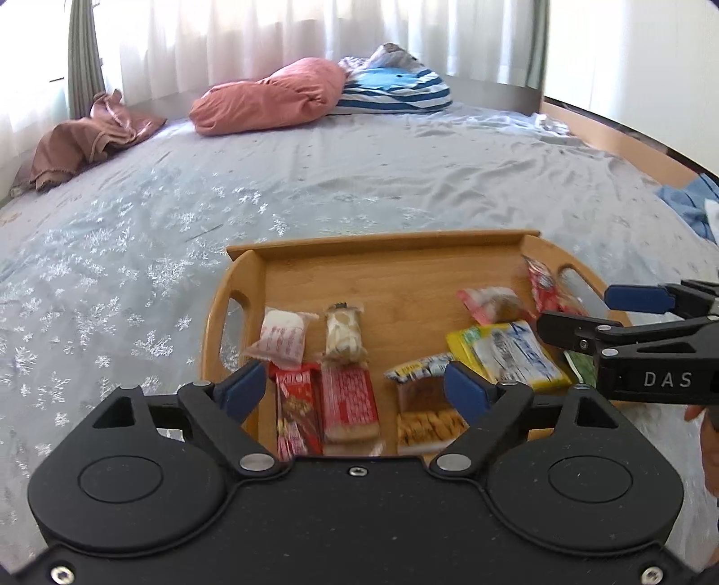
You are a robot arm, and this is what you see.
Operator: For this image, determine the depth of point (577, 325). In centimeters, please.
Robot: Maybe 14.4 centimeters.
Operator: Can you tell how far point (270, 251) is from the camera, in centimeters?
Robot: I'd say 34.3 centimeters.
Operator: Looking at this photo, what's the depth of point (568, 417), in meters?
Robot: The depth is 0.071 meters.
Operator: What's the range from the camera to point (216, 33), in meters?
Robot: Roughly 1.112 meters.
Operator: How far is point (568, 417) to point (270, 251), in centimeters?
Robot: roughly 31.7 centimeters
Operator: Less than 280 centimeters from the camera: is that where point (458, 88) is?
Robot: yep
